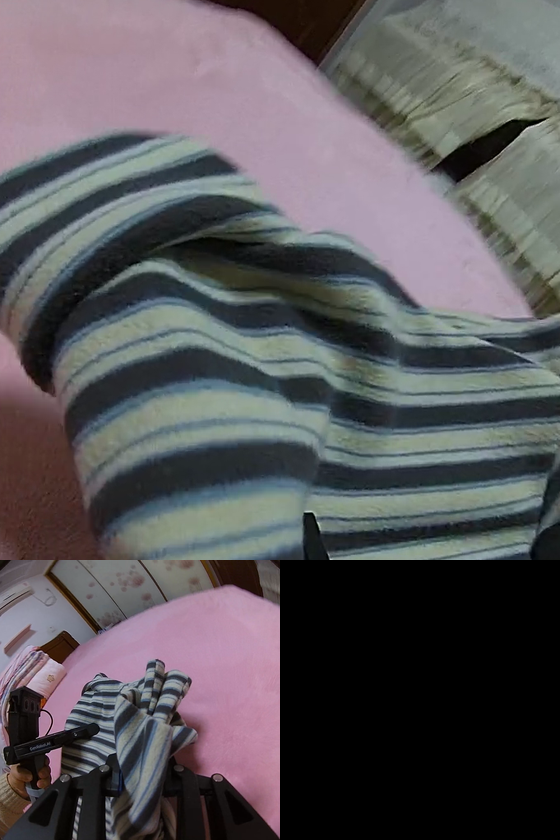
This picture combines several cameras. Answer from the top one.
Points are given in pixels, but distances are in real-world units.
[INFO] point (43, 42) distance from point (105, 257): 52cm
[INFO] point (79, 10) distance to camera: 65cm
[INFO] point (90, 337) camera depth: 10cm
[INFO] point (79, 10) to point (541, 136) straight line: 107cm
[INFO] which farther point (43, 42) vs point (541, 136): point (541, 136)
